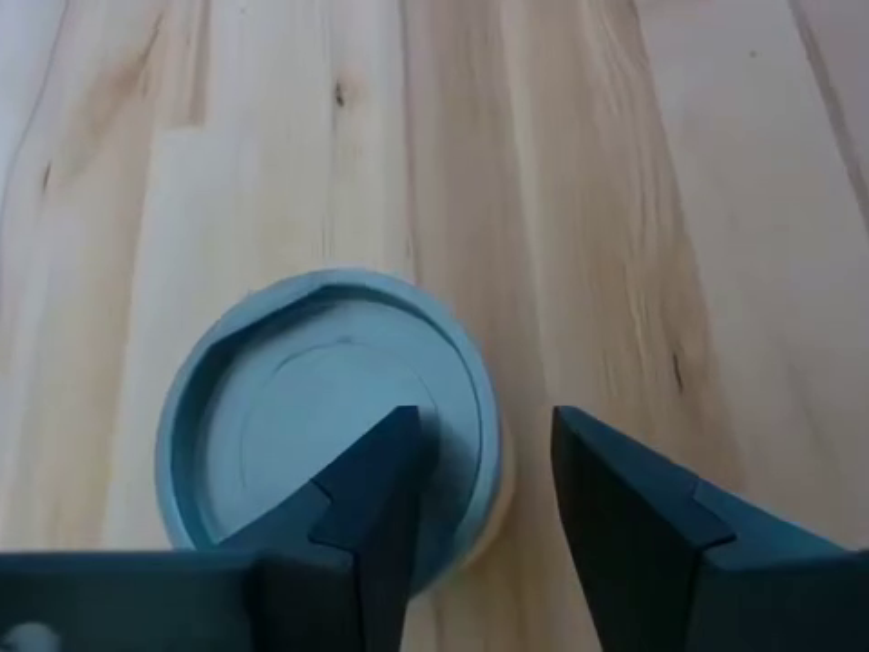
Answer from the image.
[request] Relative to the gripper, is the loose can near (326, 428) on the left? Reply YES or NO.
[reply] YES
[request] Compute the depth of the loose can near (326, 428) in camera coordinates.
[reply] 117 mm
